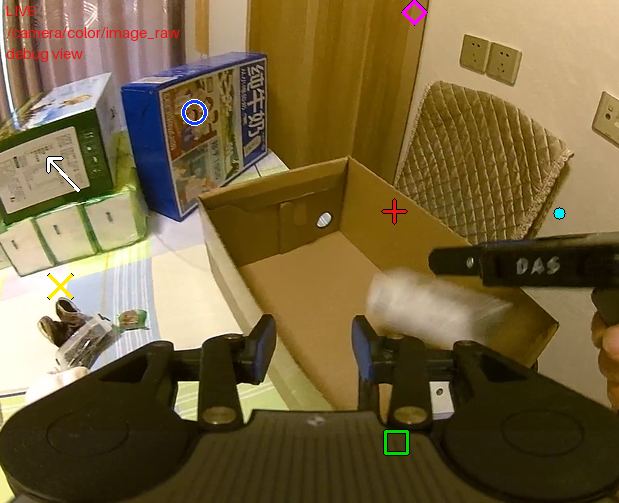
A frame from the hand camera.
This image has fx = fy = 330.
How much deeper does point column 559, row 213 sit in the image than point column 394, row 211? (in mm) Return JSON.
{"estimate_mm": 189}
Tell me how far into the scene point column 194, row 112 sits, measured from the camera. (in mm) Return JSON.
{"estimate_mm": 442}
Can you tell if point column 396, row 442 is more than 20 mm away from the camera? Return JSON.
{"estimate": true}
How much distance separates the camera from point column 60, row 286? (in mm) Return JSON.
{"estimate_mm": 385}
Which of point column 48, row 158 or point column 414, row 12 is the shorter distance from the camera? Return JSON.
{"estimate": "point column 48, row 158"}
